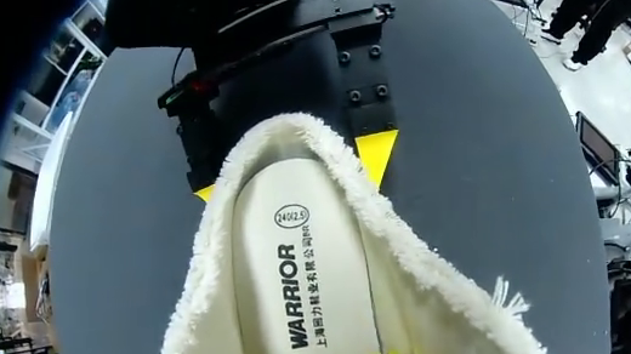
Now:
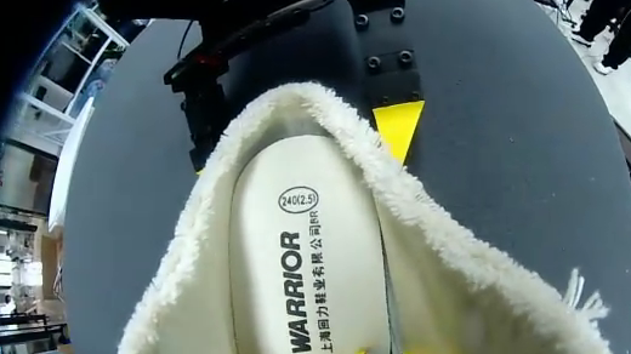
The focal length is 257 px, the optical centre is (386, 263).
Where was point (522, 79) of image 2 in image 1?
[486, 94]
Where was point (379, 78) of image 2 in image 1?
[360, 109]
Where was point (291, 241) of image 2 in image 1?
[287, 252]
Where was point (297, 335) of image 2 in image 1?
[296, 333]
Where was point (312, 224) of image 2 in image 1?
[304, 237]
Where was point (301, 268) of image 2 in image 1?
[297, 275]
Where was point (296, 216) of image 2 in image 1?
[291, 230]
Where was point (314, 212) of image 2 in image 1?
[306, 227]
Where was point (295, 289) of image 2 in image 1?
[292, 293]
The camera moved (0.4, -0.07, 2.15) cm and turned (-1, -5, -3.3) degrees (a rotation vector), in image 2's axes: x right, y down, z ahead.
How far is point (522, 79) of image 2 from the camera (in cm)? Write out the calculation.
In image 1: (486, 94)
Lens distortion: too large to triangulate
Estimated depth: about 12.4 cm
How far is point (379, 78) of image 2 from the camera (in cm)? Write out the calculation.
In image 1: (360, 109)
Lens distortion: too large to triangulate
Estimated depth: about 7.8 cm
